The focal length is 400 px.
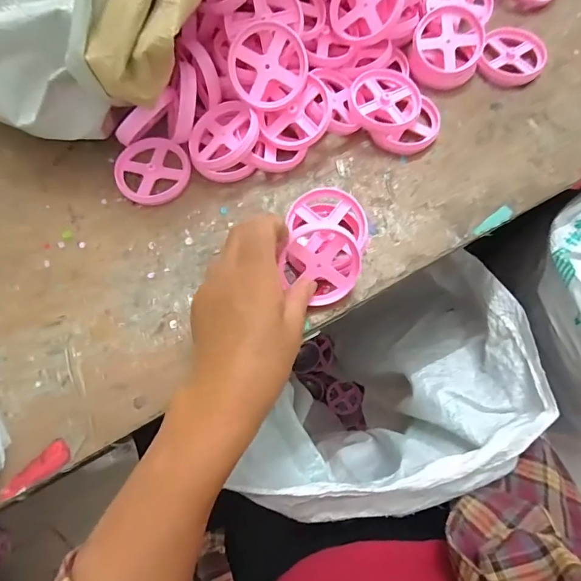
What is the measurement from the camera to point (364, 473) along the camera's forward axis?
45.5cm

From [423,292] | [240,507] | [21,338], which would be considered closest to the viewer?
[21,338]

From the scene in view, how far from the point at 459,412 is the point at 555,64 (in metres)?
0.364

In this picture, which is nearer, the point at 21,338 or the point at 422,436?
the point at 21,338

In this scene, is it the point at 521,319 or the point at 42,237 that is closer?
the point at 42,237

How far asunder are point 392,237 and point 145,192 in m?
0.215

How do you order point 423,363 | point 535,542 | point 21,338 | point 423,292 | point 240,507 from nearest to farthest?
point 535,542
point 21,338
point 240,507
point 423,363
point 423,292

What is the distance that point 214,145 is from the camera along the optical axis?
346mm

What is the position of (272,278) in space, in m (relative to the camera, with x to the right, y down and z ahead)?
(-0.011, -0.008, 0.242)

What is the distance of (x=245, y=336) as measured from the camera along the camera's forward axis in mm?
231

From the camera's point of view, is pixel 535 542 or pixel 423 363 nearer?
pixel 535 542

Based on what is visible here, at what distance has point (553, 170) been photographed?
14.13 inches

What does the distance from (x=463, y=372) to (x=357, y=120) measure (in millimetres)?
289

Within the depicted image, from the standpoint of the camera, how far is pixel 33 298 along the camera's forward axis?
324 millimetres

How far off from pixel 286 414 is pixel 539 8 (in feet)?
1.691

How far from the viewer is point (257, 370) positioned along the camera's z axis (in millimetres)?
231

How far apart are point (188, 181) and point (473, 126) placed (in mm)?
268

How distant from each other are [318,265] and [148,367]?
14.9 cm

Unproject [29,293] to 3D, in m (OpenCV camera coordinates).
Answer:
(-0.212, 0.002, 0.325)

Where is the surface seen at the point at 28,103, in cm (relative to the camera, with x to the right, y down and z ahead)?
(-19.5, -14.0, 29.9)

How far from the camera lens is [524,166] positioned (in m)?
0.360

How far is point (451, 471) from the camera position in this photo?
0.328 m

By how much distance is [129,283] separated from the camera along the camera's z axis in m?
0.326
